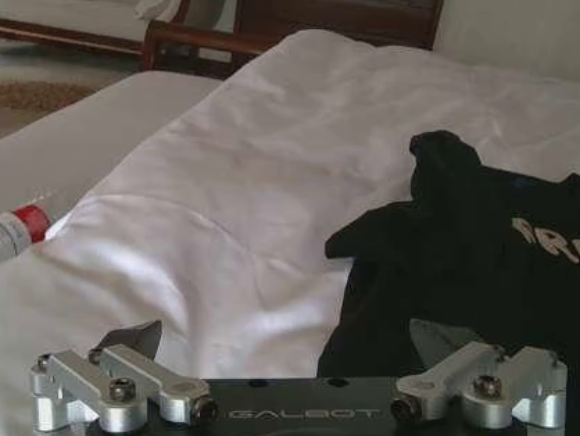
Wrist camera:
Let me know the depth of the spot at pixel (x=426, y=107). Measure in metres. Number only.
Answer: 1.023
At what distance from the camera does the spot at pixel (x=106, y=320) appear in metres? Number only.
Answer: 0.343
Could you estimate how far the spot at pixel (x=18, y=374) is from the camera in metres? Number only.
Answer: 0.284
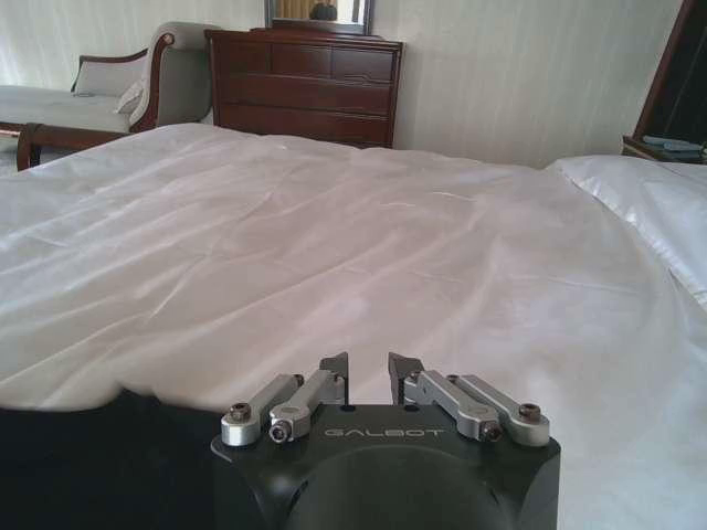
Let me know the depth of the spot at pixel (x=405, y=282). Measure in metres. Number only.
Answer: 0.539
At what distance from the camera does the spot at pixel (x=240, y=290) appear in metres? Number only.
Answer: 0.499
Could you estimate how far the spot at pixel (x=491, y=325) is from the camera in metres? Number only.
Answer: 0.464
